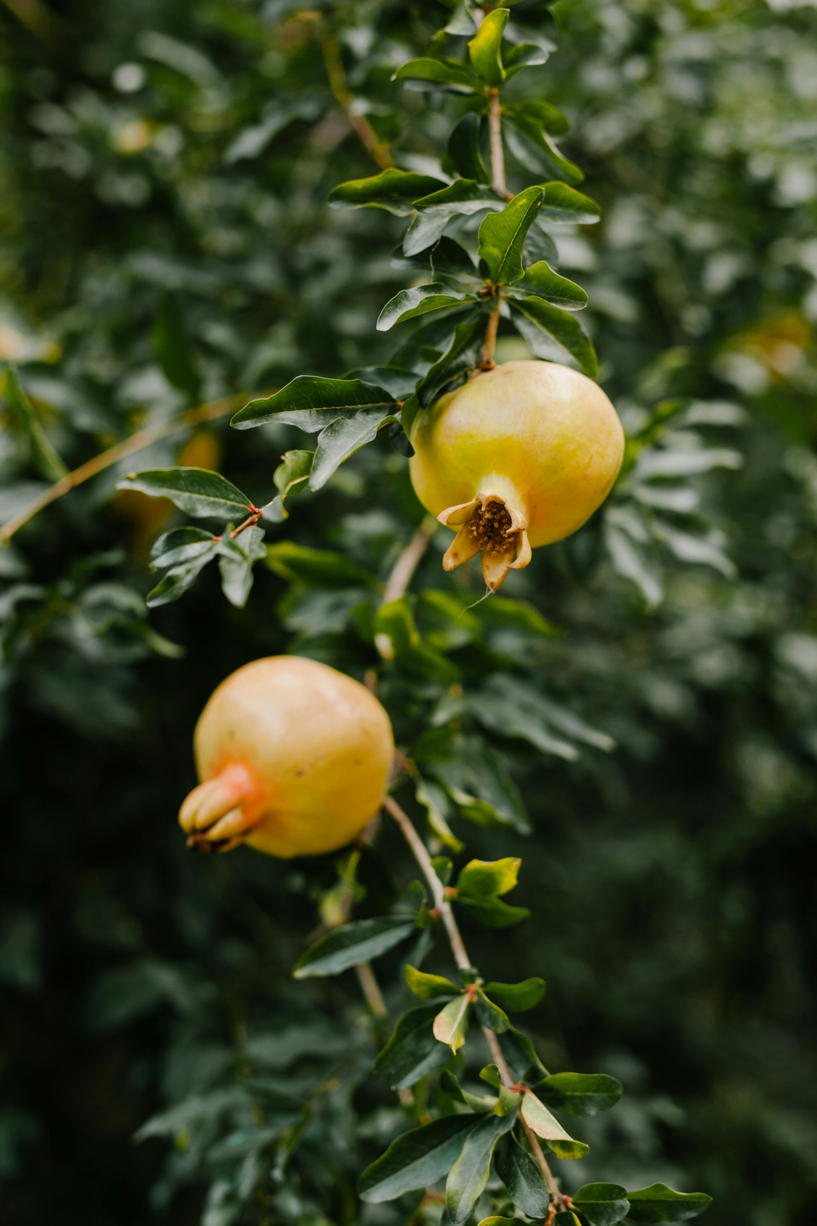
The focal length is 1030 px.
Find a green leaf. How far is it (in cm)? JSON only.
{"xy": [314, 403], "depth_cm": 35.6}
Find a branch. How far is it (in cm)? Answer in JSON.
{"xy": [464, 965], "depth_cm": 39.3}
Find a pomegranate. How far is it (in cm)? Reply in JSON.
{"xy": [516, 462], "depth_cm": 34.1}
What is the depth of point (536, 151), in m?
0.42
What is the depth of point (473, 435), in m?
0.34
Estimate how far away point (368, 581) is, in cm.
55.0
